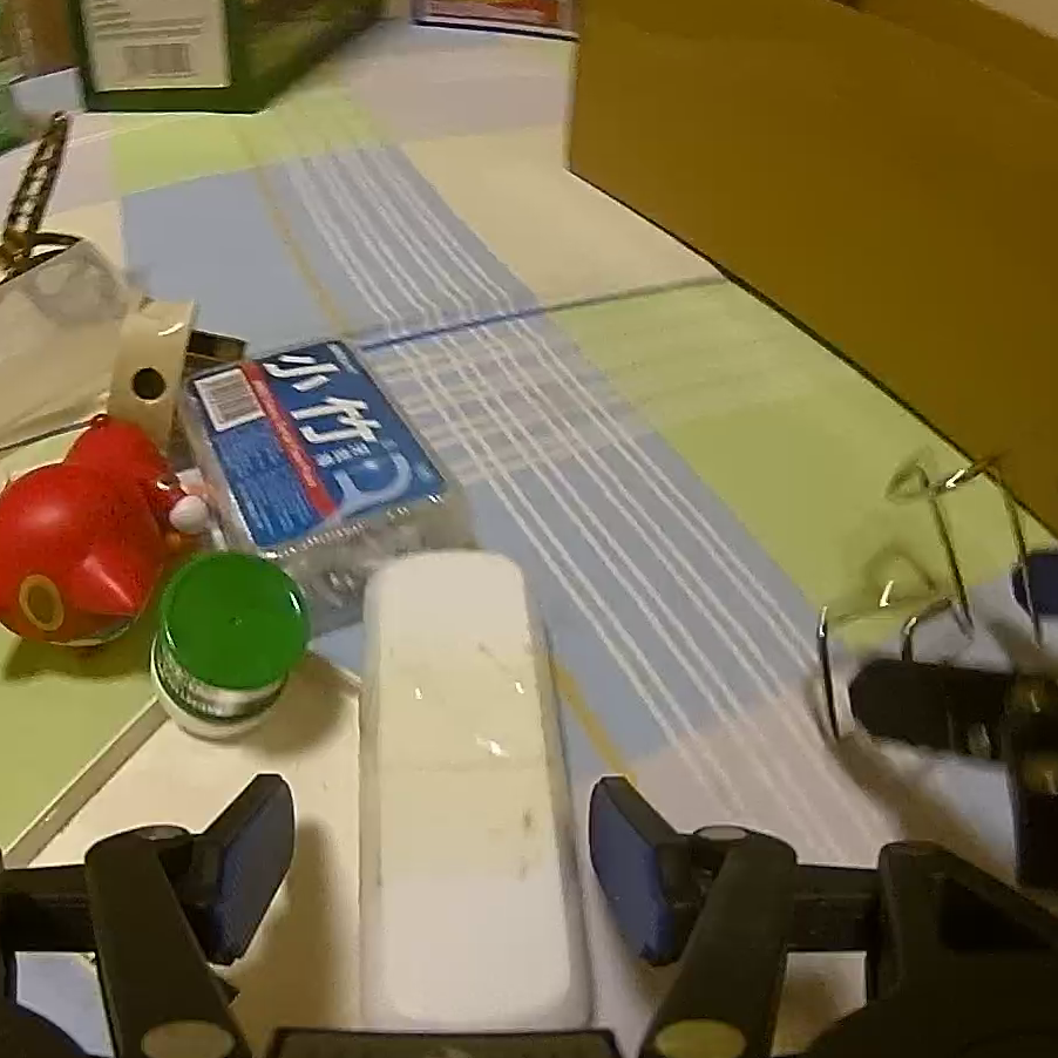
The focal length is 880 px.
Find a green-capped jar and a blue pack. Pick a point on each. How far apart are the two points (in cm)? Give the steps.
Green-capped jar: pixel (231, 645), depth ≈ 17.1 cm
Blue pack: pixel (317, 458), depth ≈ 21.3 cm
Offset across the image ≈ 4.5 cm
Depth offset = 21.3 − 17.1 = 4.2 cm
Total distance = √(offset across the image² + depth offset²) = √(4.5² + 4.2²) = 6.2 cm
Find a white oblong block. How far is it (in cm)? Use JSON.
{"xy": [463, 774], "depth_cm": 15.3}
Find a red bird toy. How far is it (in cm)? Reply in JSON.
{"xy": [82, 540], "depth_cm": 18.4}
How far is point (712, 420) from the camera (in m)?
0.278
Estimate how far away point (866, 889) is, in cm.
8.8
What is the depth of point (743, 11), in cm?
26.2
